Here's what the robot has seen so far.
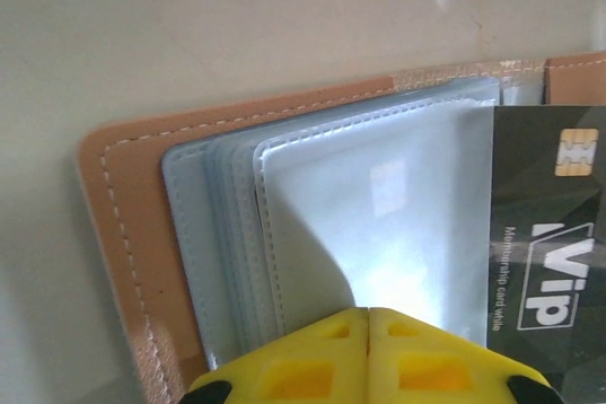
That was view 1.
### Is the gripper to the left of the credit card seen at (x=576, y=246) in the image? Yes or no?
Yes.

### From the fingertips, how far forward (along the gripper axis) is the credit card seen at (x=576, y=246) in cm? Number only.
2.1

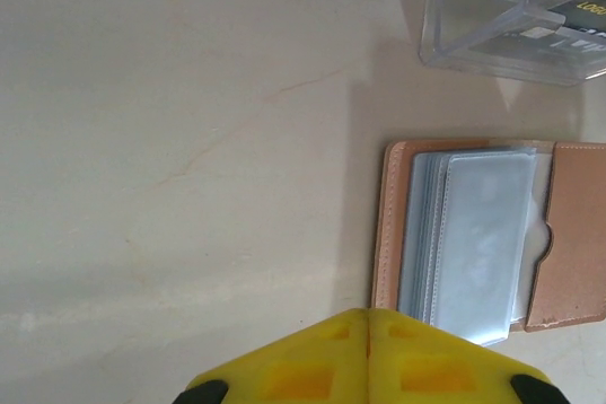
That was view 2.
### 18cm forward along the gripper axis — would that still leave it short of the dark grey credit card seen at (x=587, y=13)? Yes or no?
No.

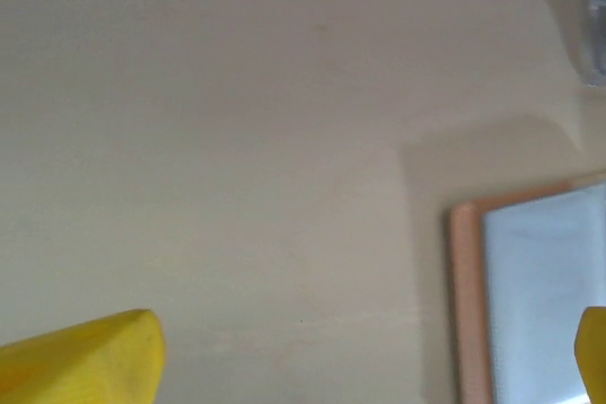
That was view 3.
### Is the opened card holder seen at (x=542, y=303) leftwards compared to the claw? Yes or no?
No.

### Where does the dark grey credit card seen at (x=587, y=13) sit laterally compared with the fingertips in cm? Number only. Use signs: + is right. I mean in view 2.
8.1

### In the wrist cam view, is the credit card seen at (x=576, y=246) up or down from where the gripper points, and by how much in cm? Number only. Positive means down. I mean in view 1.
-0.7

